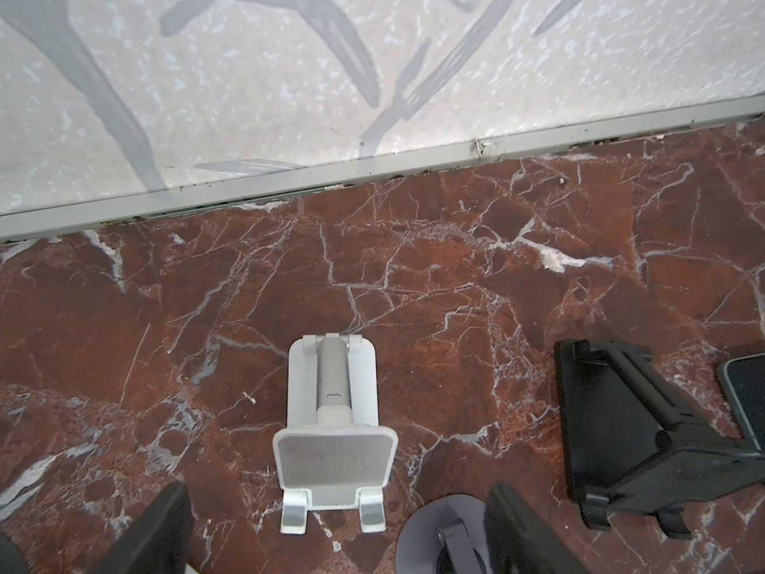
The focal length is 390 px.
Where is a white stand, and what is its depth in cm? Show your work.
Location: (335, 448)
Edge pixels: (276, 434), (394, 432)
Apparent size = √((394 - 276)² + (434 - 432)²) = 118 px
Real size ≈ 6.0 cm
Distance = focal length × real size / apparent size = 390 × 6.0 / 118 = 19.8 cm
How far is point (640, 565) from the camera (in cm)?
26.8
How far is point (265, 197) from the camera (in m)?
0.37
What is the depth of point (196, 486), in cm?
27.2
